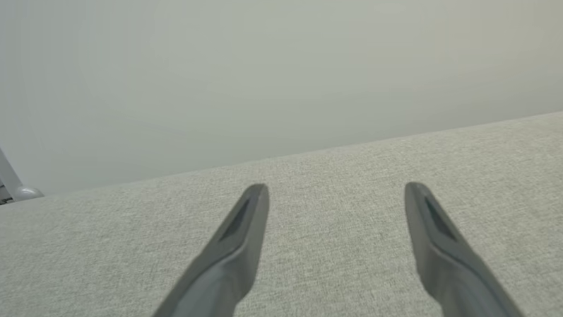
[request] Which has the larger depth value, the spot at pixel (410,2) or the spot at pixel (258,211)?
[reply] My answer is the spot at pixel (410,2).
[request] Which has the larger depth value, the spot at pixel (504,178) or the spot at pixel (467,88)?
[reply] My answer is the spot at pixel (467,88).
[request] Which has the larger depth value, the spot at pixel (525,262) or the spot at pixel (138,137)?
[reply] My answer is the spot at pixel (138,137).
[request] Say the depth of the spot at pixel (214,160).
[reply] It's 574 mm away.
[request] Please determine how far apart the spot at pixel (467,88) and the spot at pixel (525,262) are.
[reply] The distance is about 428 mm.
